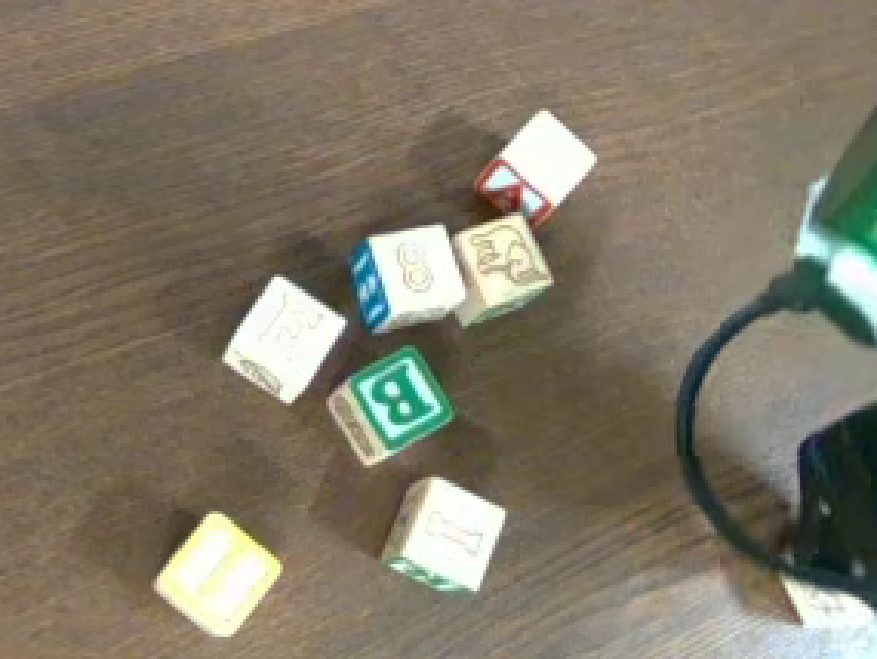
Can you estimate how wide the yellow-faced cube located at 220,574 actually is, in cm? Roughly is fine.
approx. 3 centimeters

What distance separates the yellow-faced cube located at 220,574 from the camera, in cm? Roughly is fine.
approx. 32 centimeters

